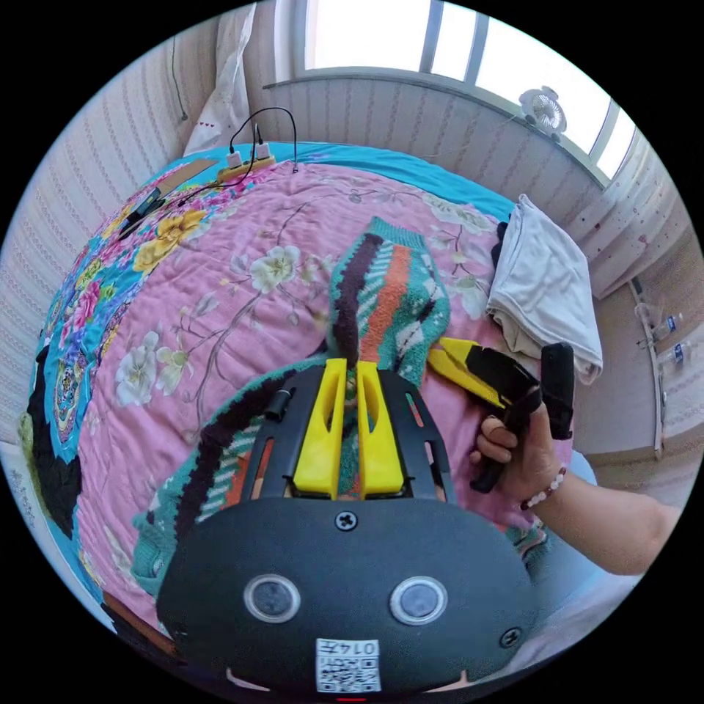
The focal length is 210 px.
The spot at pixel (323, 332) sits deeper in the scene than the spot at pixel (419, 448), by 17.7 cm.
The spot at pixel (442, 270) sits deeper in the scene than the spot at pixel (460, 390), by 7.1 cm.
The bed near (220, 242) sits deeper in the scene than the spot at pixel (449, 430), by 8.7 cm.
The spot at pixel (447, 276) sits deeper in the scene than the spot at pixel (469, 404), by 7.0 cm.
